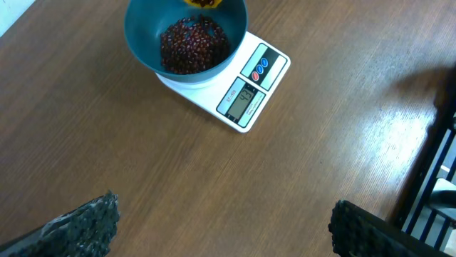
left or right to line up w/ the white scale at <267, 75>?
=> Right, that's it.
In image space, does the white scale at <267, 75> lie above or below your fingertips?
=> In the image, the white scale at <267, 75> is above the fingertips.
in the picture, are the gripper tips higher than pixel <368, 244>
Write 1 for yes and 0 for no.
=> 1.
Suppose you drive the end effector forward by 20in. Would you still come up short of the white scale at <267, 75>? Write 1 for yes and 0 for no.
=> 0
